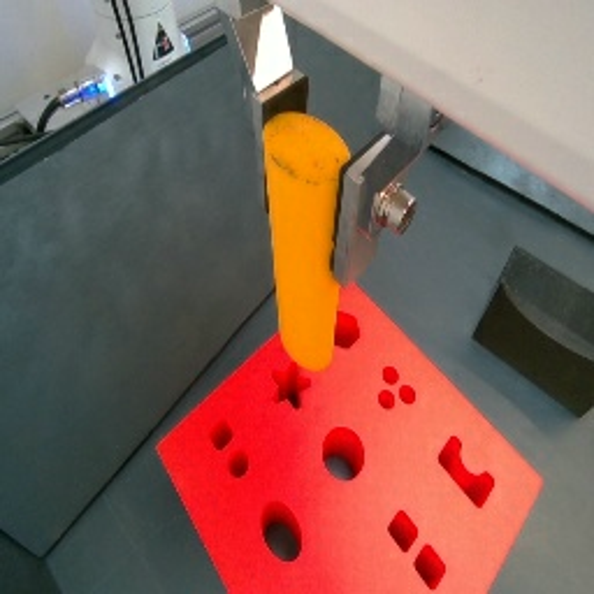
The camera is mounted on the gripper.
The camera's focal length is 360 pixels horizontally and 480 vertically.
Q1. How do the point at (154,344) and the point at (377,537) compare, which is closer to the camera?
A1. The point at (377,537)

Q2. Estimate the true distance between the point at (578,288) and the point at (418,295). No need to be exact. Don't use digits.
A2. Eighteen centimetres

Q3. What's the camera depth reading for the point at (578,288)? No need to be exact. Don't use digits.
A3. Forty-one centimetres

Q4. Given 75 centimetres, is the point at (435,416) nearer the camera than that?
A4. Yes

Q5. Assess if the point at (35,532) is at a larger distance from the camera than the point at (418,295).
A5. No

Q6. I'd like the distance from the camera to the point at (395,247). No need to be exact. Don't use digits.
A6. Forty-nine centimetres

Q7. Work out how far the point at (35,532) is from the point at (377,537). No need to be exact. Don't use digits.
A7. Twenty-eight centimetres

